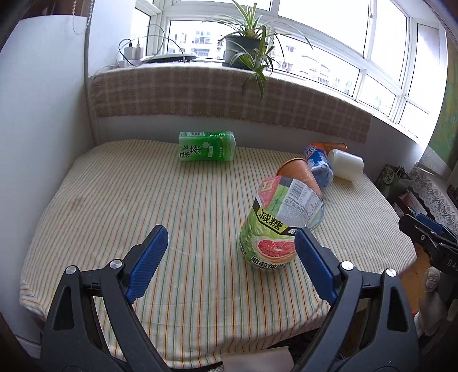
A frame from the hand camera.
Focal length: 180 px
**Would you say the green tea bottle located at x=207, y=146 is wider than 3 cm? Answer yes or no.**
Yes

**Down or up: in the picture, where is the green tea bottle located at x=207, y=146 compared with the grapefruit label located at x=274, y=232?**
up

**To reach where the grapefruit label located at x=274, y=232 sits, must the green tea bottle located at x=207, y=146 move closer to the camera or farther from the camera?**
closer

